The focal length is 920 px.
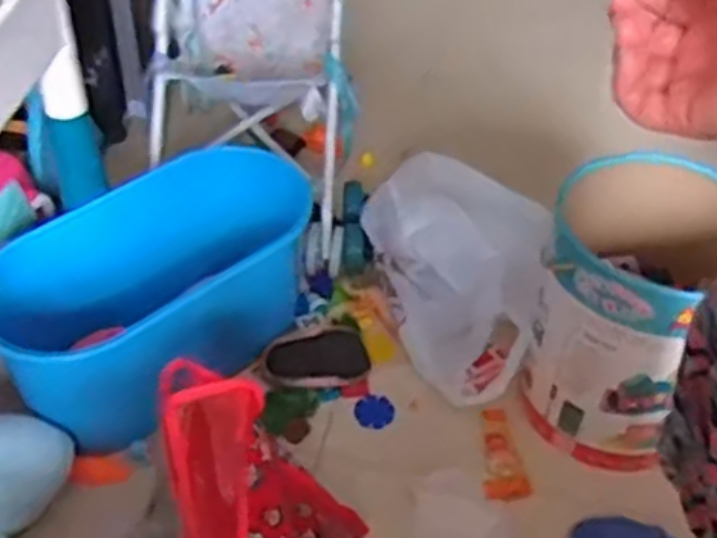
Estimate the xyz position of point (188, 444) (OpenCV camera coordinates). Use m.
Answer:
(-0.139, 0.144, 0.758)

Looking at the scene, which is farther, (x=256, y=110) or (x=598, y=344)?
(x=256, y=110)

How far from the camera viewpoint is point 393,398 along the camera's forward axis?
3.651 ft

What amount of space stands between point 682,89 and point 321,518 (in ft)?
1.878

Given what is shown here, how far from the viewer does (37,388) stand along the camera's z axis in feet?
3.084

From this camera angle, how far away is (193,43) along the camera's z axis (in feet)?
4.214

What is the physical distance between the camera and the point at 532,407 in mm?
1084

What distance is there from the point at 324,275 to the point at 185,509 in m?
0.489

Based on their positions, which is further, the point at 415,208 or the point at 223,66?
the point at 223,66

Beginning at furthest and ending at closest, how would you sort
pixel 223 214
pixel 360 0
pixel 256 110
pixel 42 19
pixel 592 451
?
pixel 360 0 > pixel 256 110 > pixel 223 214 > pixel 592 451 > pixel 42 19

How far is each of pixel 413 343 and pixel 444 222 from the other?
6.10 inches

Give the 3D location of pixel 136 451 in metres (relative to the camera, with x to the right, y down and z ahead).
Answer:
(-0.246, 0.203, 1.029)

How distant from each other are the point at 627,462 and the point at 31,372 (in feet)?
2.130

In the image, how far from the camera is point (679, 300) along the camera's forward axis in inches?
33.20

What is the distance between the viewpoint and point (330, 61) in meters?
1.226

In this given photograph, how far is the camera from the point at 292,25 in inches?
52.44

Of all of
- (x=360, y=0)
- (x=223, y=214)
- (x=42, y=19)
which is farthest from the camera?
(x=360, y=0)

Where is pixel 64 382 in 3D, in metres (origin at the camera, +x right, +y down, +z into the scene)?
(-0.294, 0.114, 0.930)

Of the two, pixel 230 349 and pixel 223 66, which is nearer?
pixel 230 349

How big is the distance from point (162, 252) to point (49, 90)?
280 millimetres

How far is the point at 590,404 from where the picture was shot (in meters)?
0.983

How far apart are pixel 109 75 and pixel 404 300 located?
0.578 meters

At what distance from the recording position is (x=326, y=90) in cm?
126.9
